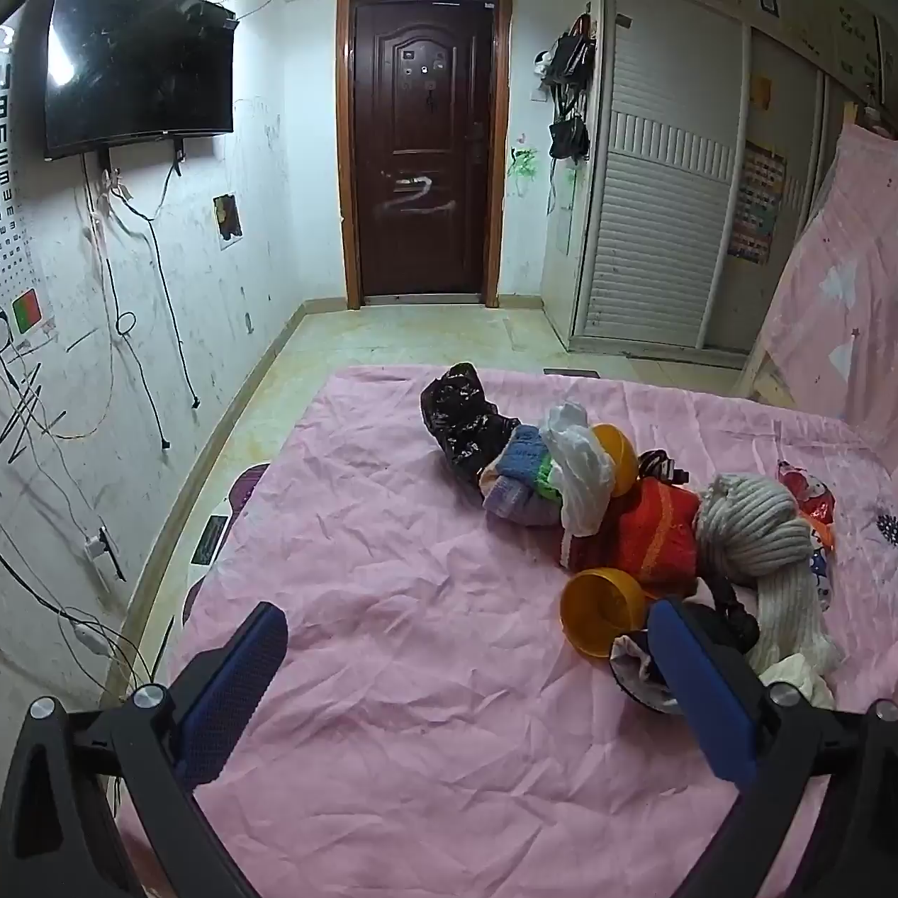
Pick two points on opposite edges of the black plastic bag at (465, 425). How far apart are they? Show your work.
Physical span ≈ 4.3 cm
Opposite edges: (440, 447), (491, 403)
Span in the image = √((491 − 440)² + (447 − 403)²) = 67 px
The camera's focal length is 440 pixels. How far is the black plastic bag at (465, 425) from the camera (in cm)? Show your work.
Depth = focal length × physical span ÷ span in the image = 440 × 4.3 ÷ 67 = 28.2 cm
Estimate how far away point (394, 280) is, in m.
2.406
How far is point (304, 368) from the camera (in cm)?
189.3
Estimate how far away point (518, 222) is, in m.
2.136
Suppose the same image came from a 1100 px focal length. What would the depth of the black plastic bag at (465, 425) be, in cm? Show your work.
Depth = focal length × physical span ÷ span in the image = 1100 × 4.3 ÷ 67 = 70.6 cm
